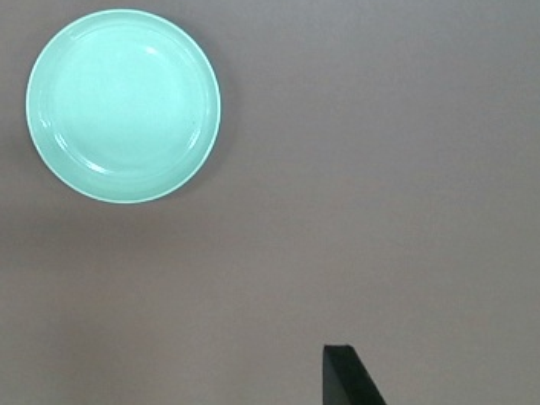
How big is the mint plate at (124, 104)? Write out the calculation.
Actual size: about 20.0 cm
Edges: (25, 106), (221, 106)
Size in pixels = 221 - 25 = 196 px
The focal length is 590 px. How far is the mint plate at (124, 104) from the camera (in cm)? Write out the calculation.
Distance = focal length * actual size / size in pixels = 590 * 20.0 / 196 = 60.2 cm
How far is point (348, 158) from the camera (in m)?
0.63
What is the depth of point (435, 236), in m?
0.64
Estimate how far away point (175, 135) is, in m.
0.62
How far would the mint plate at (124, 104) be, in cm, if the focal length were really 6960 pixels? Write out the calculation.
Distance = focal length * actual size / size in pixels = 6960 * 20.0 / 196 = 710.2 cm
